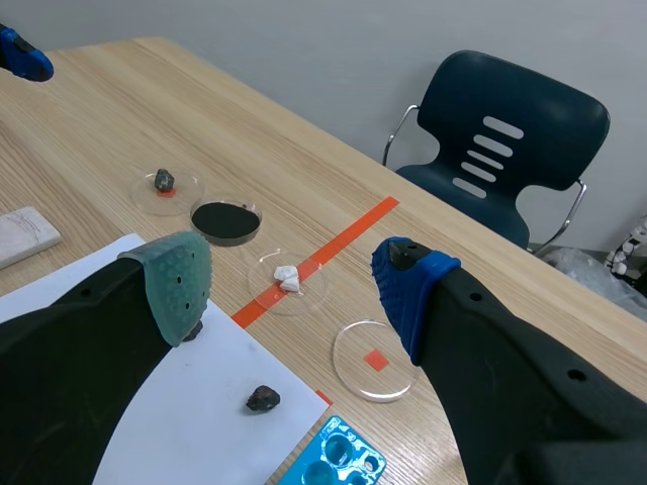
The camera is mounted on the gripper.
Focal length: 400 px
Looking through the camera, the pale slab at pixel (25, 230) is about 42.5 cm away.
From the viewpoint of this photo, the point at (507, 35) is 113.9 cm away.
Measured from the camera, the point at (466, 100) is 105.8 cm away.
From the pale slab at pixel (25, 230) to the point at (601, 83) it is 150.7 cm.
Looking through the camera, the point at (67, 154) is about 53.9 cm away.
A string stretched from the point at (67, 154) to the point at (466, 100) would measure 93.2 cm.
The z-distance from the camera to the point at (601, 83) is 122.5 cm.
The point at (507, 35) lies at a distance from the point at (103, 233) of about 119.4 cm.
